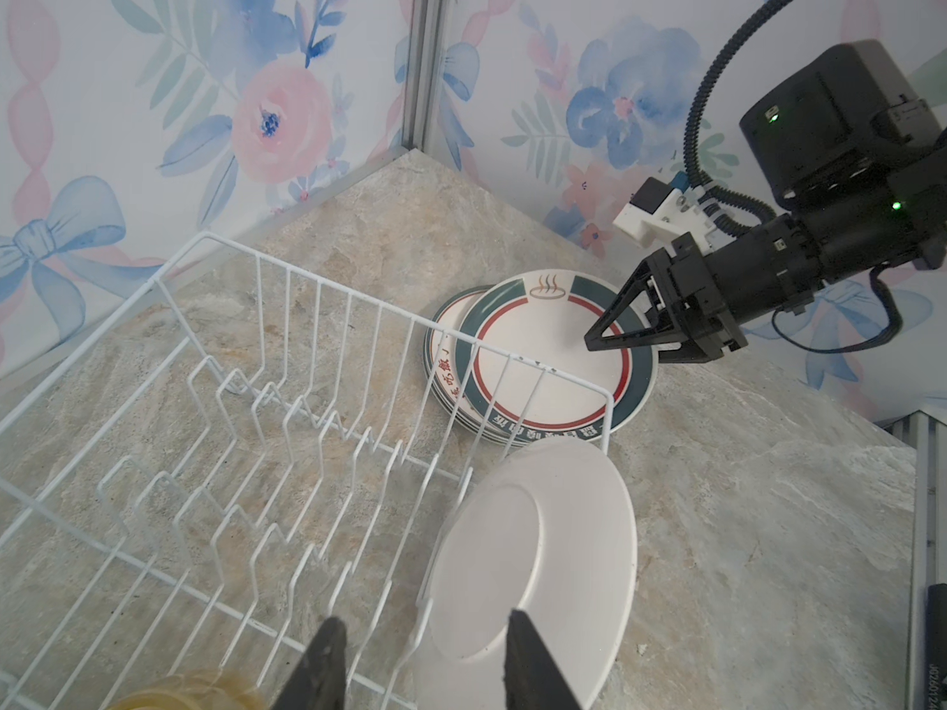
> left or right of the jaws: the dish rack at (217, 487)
left
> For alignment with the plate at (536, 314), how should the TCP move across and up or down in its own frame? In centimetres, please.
13 centimetres right, 4 centimetres down
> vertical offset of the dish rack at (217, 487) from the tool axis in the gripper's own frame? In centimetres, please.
13 centimetres down
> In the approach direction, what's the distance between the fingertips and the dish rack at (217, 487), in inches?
9 inches
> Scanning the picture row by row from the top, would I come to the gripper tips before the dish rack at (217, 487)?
no
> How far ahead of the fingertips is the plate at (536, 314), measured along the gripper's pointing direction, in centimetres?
37 centimetres
